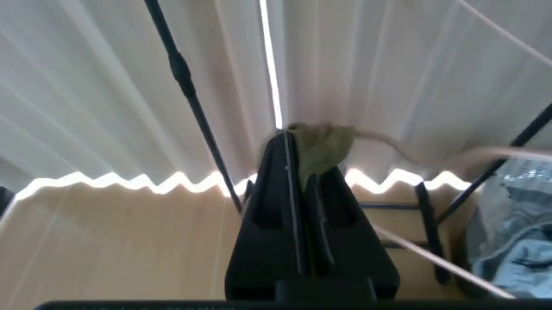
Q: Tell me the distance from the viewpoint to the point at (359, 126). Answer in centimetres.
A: It's about 94.4 centimetres away.
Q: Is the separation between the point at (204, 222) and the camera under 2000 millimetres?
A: Yes
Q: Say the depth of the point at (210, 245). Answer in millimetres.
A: The point at (210, 245) sits about 1174 millimetres away.
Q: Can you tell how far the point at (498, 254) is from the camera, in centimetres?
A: The depth is 64.3 centimetres.
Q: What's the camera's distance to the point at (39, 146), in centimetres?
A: Roughly 115.0 centimetres.
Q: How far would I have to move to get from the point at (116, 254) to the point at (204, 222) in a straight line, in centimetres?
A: roughly 39.8 centimetres
